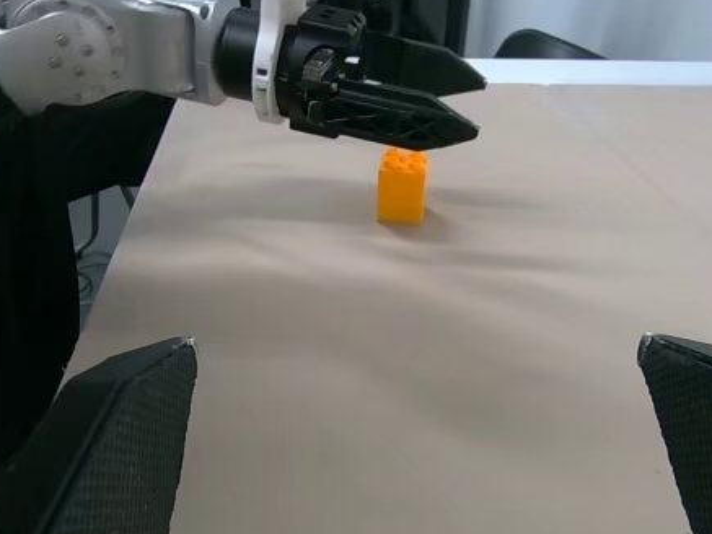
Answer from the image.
* **pixel of the yellow-orange cube:** <403, 183>
* **pixel <83, 378> depth value:** 8 cm
* **distance pixel <289, 18> to pixel <514, 230>:** 19 cm
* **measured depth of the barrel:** no barrel in this image
